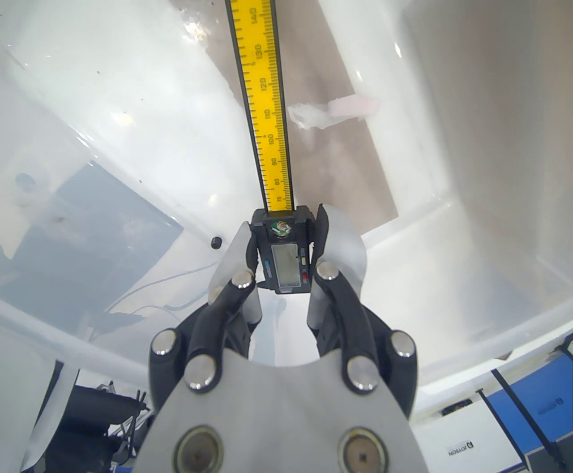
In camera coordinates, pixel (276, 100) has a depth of 7.9 cm.
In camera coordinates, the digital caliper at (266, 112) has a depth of 8.2 cm.
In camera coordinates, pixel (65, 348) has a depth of 7.3 cm.
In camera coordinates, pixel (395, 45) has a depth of 10.6 cm.
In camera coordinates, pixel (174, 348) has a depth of 6.6 cm.
